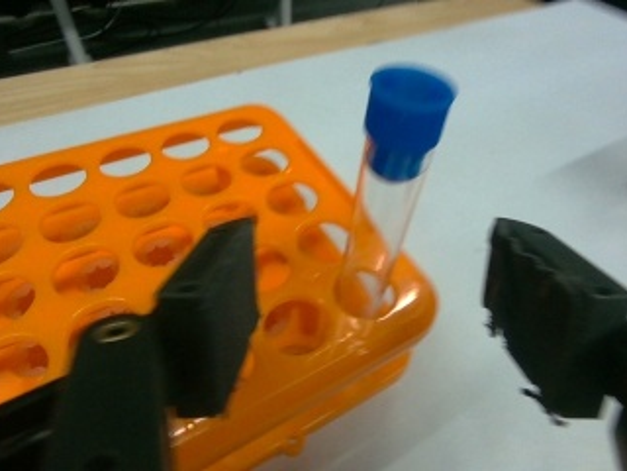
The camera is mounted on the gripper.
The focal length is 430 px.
Operator: Distance of the blue cap at [408, 110] from the lens?
Robot: 7.5cm
Operator: For this image, determine the depth of the orange tube rack at [114, 256].
Robot: 13.0cm
Operator: I'd like the distance from the camera to the spot at pixel [353, 273].
Robot: 11.7cm
Operator: In this picture, how far from the camera is the spot at pixel [508, 67]?
Robot: 33.1cm
Operator: Can you tell how far the spot at pixel [492, 442] is from the camera?
Robot: 14.4cm
Operator: Relative to the camera, is the spot at pixel [277, 224] farther off than the spot at pixel [71, 293]? Answer yes or no.
Robot: yes
Operator: Please report the distance between the lens and the spot at pixel [238, 313].
Robot: 8.0cm
